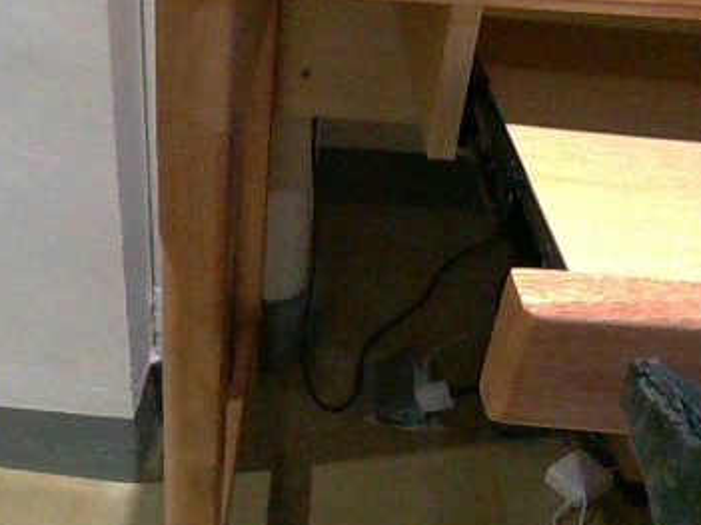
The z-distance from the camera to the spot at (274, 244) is 103.9 centimeters.
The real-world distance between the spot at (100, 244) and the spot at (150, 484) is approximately 35.8 centimeters.
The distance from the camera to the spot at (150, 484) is 97.4 centimeters.
